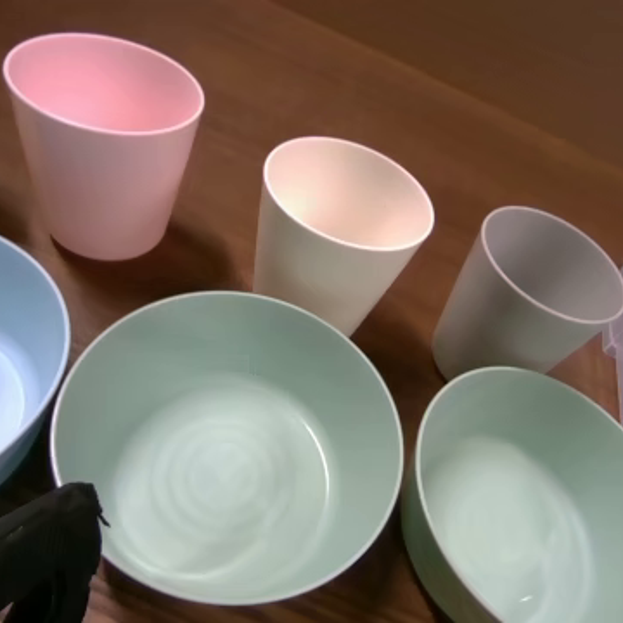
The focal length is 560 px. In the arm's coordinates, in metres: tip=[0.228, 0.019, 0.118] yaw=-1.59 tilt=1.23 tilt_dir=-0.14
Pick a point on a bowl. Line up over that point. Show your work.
Bowl: at (227, 431)
Spot straight below the gripper: below the image
Offset right in the image ≈ -0.019 m
Offset up in the image ≈ 0.086 m
Image right, in the arm's axes = (cos(yaw), sin(yaw)) = (cos(-1.59), sin(-1.59)) = (-0.019, -1.000)
Image up, in the arm's axes = (-sin(yaw), cos(yaw)) = (1.000, -0.019)
Move = offset right * image right + offset up * image up = -0.019 * (-0.019, -1.000) + 0.086 * (1.000, -0.019) = (0.086, 0.017) m
Target = tip + move = (0.228, 0.019) + (0.086, 0.017) = (0.314, 0.036) m
Length of the move = sqrt(0.086^2 + 0.017^2) = 0.088 m
Lined up before the move (within 0.02 m)? 0.088 >= 0.02, so no
